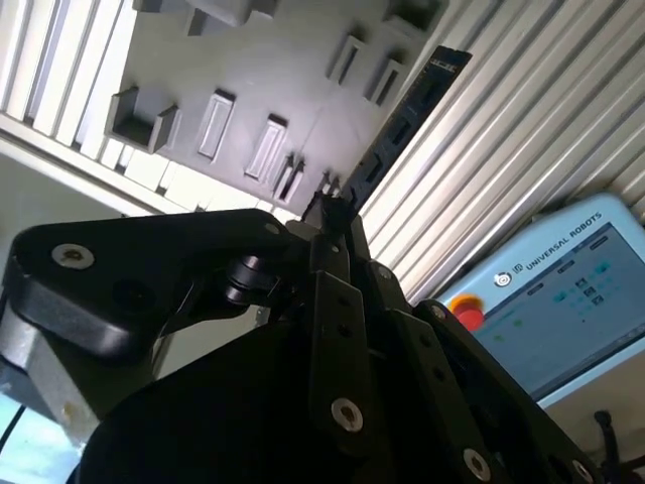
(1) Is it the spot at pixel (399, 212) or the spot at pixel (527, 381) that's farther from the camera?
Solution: the spot at pixel (527, 381)
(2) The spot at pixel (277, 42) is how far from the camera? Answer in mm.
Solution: 309 mm
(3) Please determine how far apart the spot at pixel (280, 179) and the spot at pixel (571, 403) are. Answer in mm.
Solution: 1954 mm
